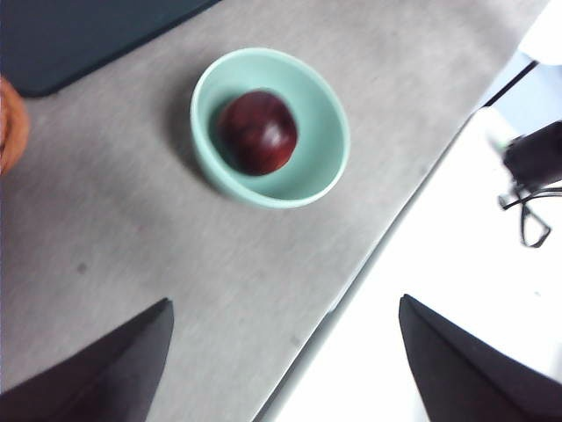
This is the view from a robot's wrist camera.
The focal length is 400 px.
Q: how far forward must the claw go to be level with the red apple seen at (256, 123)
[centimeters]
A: Around 17.7 centimeters forward.
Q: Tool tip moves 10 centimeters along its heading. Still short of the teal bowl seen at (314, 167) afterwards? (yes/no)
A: yes
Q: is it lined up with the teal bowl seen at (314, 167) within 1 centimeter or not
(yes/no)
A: no
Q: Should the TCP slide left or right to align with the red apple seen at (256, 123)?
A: Left, no doubt.
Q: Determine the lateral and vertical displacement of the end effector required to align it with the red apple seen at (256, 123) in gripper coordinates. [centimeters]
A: Shift 2.2 centimeters left and 3.1 centimeters up.
